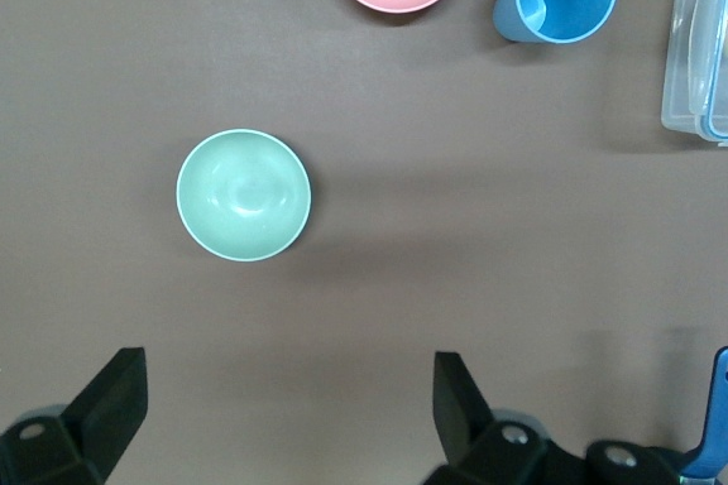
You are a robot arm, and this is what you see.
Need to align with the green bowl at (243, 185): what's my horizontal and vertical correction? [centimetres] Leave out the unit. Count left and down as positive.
[+7.6, -1.6]
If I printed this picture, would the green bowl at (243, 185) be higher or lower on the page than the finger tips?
higher
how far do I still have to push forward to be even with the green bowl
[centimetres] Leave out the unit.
37.4
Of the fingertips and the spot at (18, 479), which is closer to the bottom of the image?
the spot at (18, 479)
